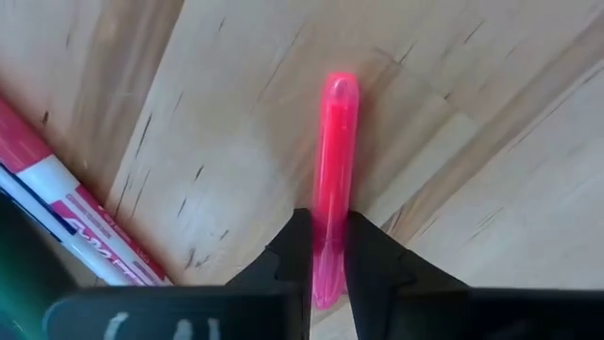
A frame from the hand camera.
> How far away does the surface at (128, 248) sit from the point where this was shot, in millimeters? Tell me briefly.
98 millimetres or so.
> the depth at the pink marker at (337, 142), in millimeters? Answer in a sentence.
It's roughly 75 millimetres from the lens.
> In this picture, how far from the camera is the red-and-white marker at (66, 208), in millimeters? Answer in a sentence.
I'd estimate 88 millimetres.
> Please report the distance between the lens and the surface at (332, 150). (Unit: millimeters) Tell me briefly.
Maybe 76 millimetres.
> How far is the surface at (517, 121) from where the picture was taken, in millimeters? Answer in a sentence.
I'd say 74 millimetres.
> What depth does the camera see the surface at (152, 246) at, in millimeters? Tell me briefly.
99 millimetres from the camera.
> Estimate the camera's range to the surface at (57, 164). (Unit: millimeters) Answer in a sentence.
It's about 84 millimetres away.
